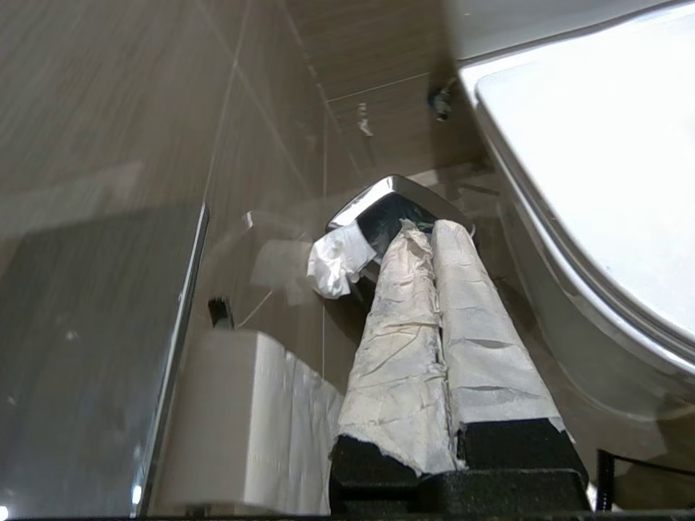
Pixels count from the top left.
Between the spot at pixel <311, 311> and the spot at pixel <282, 308>, the nearer to the camera turns out to be the spot at pixel <282, 308>.
Given the spot at pixel <599, 461> and the spot at pixel <253, 202>, the farther one from the lens is the spot at pixel <599, 461>.
The spot at pixel <253, 27> is at a depth of twenty-six inches.
